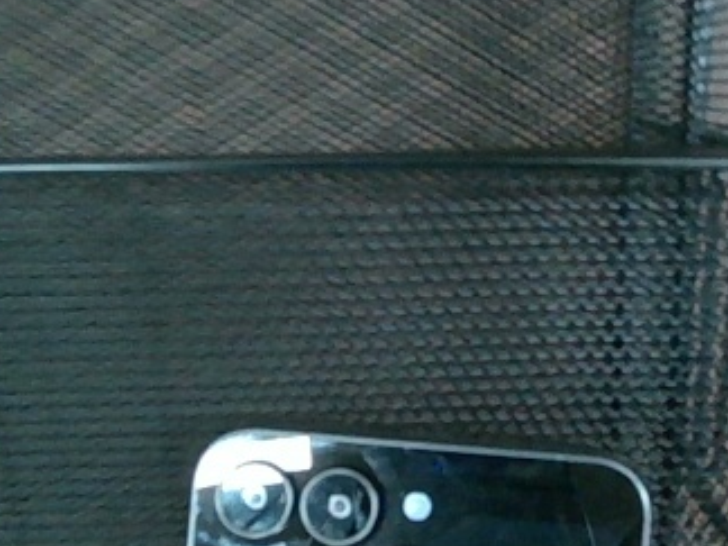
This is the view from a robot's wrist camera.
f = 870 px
- Find out if the surface at (535, 520) is farther than 6 centimetres from the camera
Write 1 for yes and 0 for no.
- 1
- Please compare the surface at (257, 450) and the surface at (284, 68) and say which is nearer to the camera.
- The surface at (257, 450).
- I'm checking: the surface at (684, 544) further than 70 centimetres from the camera? Write 1 for yes and 0 for no.
- 0
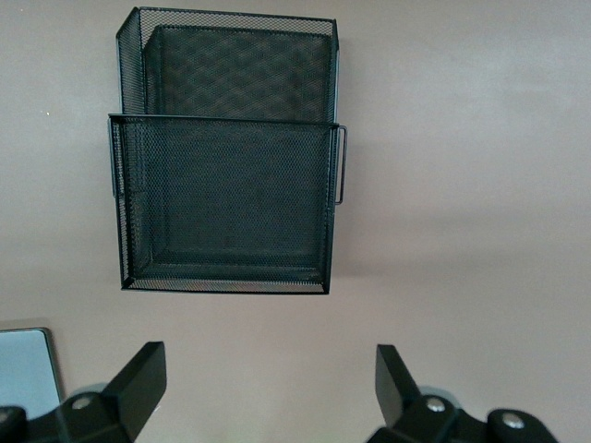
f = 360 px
- Find out if the surface at (232, 307) is farther than 100 centimetres from the camera
Write 1 for yes and 0 for no.
- 0
- I'm checking: the surface at (48, 192) further than 100 centimetres from the camera? Write 1 for yes and 0 for no.
- 0
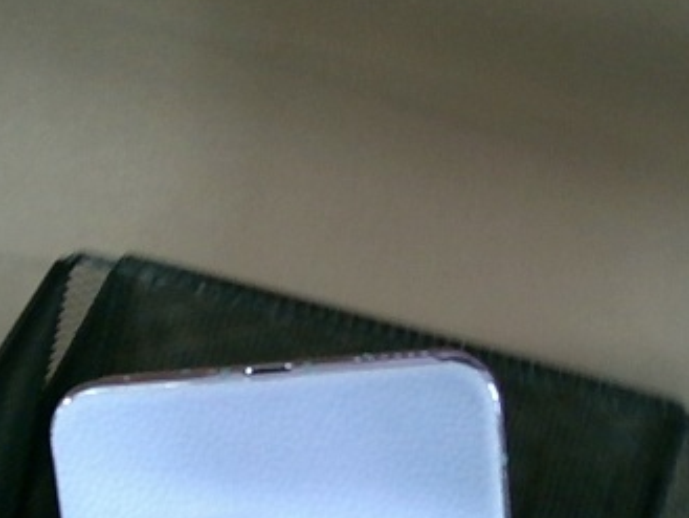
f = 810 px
- Find out if the surface at (206, 204) is farther than 60 centimetres from the camera
Write 1 for yes and 0 for no.
- 0
- I'm checking: the surface at (367, 309) further than 19 centimetres from the camera? Write 1 for yes and 0 for no.
- 1
